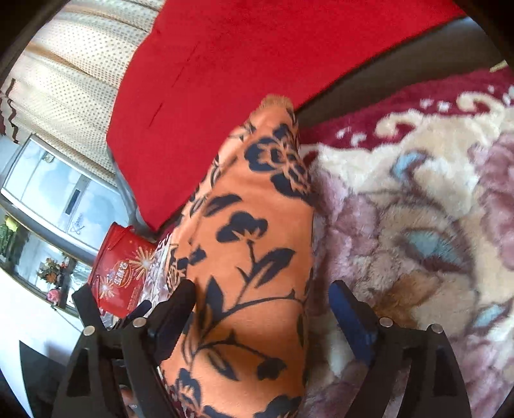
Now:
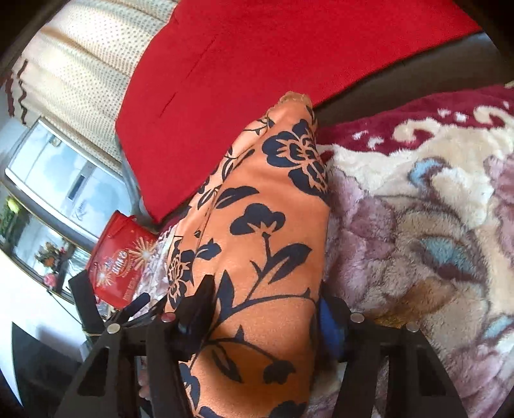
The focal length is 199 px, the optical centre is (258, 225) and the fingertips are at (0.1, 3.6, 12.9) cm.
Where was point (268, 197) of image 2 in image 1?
[251, 204]
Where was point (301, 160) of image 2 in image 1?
[282, 165]
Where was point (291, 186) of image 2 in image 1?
[274, 190]
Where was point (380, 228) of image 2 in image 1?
[364, 225]
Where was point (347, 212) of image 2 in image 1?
[333, 210]
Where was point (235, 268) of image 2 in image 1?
[223, 274]
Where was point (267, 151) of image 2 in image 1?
[249, 158]
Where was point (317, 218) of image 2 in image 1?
[300, 220]
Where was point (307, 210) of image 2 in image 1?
[290, 214]
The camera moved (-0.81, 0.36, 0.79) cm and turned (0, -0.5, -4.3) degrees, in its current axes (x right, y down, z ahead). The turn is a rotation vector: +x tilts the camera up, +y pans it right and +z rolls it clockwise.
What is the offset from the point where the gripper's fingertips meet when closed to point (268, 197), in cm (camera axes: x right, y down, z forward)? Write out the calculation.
Match in image 1: (251, 204)
Lens distortion: small
With the camera's turn undone = (251, 204) rotated by (0, 0.5, 4.3) degrees = (254, 204)
Shift in x = 254 − 268 = -14 px
Pixels from centre = 254 − 258 = -4 px
Depth = (focal length × move right − pixels from centre × move ahead) ÷ shift = (199 × (-0.81) − (-4) × 0.79) ÷ (-14) = (-161.19 − (-3.16)) ÷ (-14) = -158.03 ÷ (-14) = 11.3 cm
Right of the camera = (x − centre x) × depth ÷ focal length = (268 − 258) × 11.3 ÷ 199 = 0.6 cm
Down from the camera = (y − centre y) × depth ÷ focal length = (197 − 225) × 11.3 ÷ 199 = -1.6 cm
From the fingertips = (right, down, depth) − fingertips = (0.6, -1.6, 11.3) − (0.1, 3.6, 12.9) = (0.5, -5.2, -1.6) cm
If I closed now, would that point be between the fingertips? no
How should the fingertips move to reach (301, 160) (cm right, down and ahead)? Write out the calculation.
Match in image 1: (282, 165)
Lens distortion: too large to triangulate
Estimated depth ≈ 13.5 cm
Right of the camera ≈ 3.1 cm
Down from the camera ≈ -4.6 cm
From the fingertips = (right, down, depth) − fingertips = (3.1, -4.6, 13.5) − (0.1, 3.6, 12.9) = (3.0, -8.2, 0.6) cm
If I closed now, would that point be between the fingertips? no
